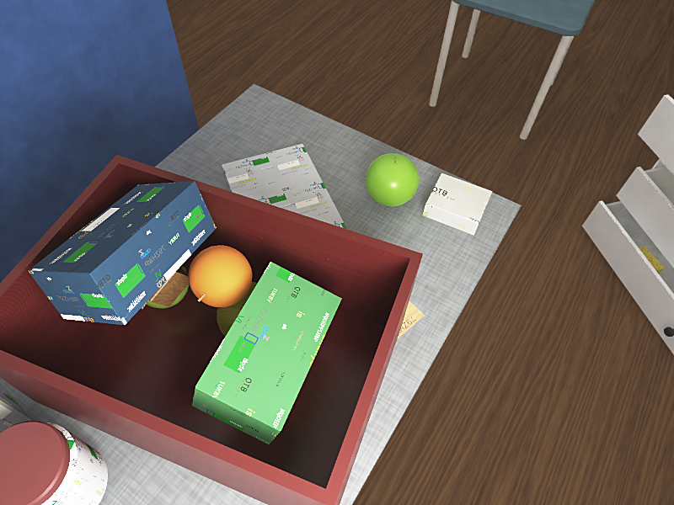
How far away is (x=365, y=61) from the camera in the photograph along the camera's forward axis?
220.0 cm

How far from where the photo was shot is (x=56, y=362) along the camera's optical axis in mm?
602

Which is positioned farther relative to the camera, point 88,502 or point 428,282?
point 428,282

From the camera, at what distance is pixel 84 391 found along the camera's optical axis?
0.440 metres

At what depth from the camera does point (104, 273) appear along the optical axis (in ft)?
1.470

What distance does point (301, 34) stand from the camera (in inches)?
90.77

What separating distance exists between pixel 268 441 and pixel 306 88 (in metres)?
1.805

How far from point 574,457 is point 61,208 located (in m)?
1.319

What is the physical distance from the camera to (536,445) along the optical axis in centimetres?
129.7

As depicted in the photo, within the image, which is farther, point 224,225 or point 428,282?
point 428,282

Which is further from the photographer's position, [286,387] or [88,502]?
[88,502]

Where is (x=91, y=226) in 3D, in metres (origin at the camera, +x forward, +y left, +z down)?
(0.520, 0.253, -0.026)

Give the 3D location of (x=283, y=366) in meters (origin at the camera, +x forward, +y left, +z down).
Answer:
(0.496, 0.053, 0.112)

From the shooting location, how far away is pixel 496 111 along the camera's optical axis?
2.036 metres

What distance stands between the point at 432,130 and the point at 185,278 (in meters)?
1.555

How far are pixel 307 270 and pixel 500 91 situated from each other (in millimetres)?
1789

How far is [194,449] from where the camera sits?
42.5 centimetres
